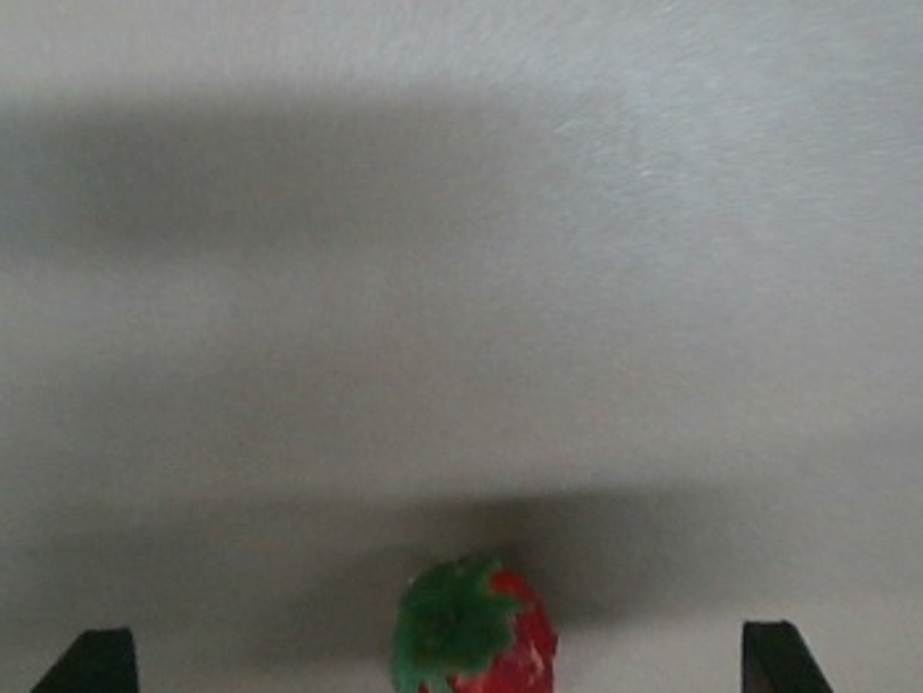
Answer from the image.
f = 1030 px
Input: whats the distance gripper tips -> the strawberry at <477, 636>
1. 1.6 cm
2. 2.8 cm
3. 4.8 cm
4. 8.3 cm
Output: 2
